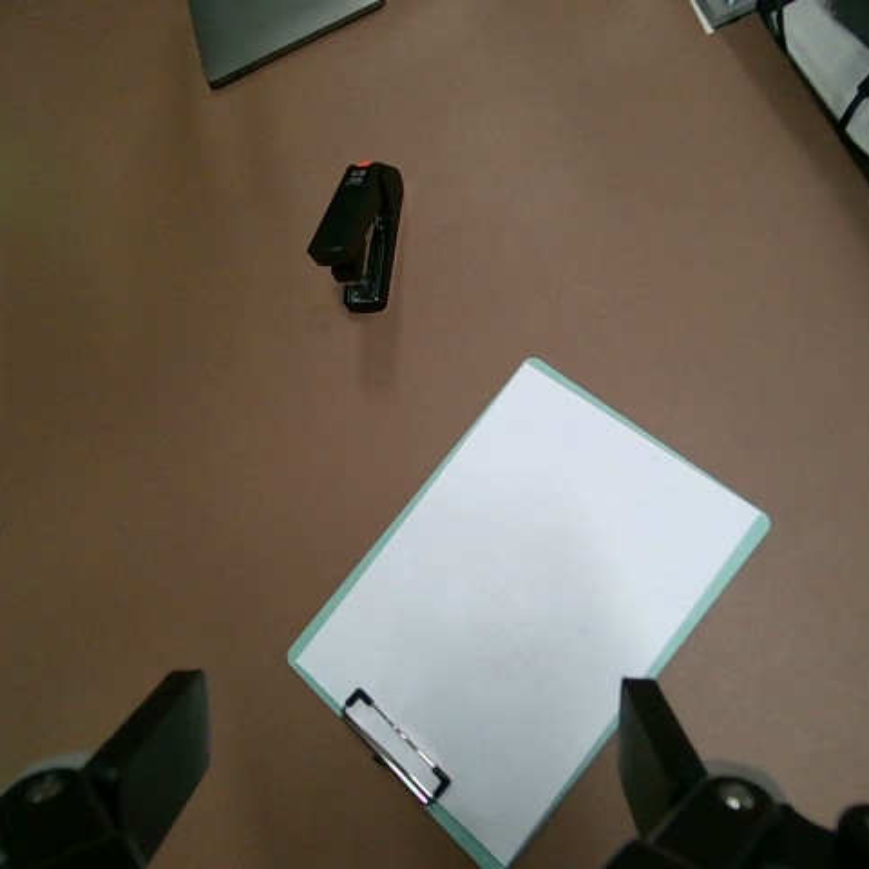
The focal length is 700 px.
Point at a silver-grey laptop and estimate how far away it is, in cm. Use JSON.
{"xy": [241, 35], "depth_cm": 75.8}
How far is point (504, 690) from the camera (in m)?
0.497
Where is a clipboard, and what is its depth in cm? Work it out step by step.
Position in the image: (563, 551)
Opposite edges: (390, 768), (654, 439)
Span in the image = √((654 − 390)² + (768 − 439)²) = 422 px
Actual span ≈ 30.6 cm
Distance = focal length × actual span ÷ span in the image = 700 × 30.6 ÷ 422 = 50.8 cm
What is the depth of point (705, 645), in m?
0.474
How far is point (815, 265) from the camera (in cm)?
53.4
